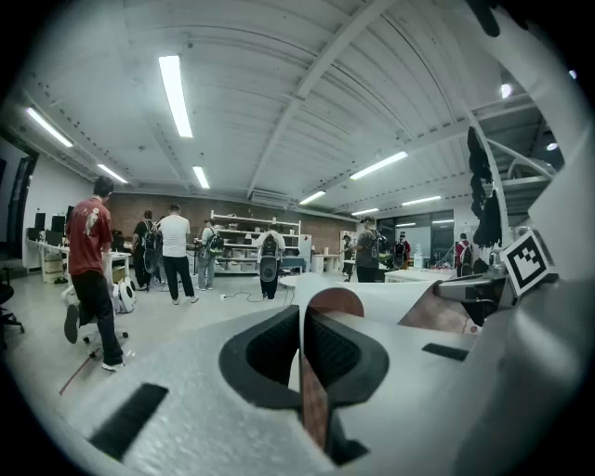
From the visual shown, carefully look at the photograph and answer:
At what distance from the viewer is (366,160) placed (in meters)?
2.51

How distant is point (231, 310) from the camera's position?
2.09 m

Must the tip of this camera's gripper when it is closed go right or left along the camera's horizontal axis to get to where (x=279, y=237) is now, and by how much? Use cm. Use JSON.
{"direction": "left", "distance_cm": 38.1}

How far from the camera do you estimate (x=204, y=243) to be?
263.2 cm

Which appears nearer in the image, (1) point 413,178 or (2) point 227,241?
(1) point 413,178

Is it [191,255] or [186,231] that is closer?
[186,231]

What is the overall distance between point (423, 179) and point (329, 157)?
2546 mm

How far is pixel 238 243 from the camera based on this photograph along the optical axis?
4.30 metres

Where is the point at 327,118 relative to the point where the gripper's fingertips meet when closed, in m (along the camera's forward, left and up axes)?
(1.550, -0.407, 1.813)

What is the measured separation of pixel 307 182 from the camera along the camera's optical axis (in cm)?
375.8

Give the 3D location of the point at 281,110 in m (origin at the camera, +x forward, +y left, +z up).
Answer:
(1.530, 0.252, 1.781)

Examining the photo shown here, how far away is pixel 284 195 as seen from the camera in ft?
15.10

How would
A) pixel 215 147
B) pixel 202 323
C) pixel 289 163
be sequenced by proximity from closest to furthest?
pixel 202 323
pixel 215 147
pixel 289 163

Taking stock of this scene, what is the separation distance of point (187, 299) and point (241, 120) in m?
3.27

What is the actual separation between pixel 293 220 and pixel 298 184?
5.285 ft

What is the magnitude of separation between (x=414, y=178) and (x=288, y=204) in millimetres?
3891

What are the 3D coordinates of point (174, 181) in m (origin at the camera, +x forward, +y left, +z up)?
(3.176, 3.730, 1.688)

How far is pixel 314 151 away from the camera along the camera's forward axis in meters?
2.44

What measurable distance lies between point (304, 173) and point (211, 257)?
2.97 meters

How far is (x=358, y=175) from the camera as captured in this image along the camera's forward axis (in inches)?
99.15

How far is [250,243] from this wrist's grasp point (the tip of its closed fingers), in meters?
4.61

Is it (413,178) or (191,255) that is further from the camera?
(191,255)

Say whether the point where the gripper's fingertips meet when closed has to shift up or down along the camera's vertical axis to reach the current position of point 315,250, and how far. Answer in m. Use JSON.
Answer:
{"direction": "down", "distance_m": 0.441}

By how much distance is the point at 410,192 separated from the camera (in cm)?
347.6

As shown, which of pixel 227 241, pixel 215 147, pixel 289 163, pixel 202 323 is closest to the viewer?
pixel 202 323

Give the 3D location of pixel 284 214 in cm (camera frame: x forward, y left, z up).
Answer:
(506.6, 56.6, 88.1)

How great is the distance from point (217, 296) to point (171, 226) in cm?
165.2
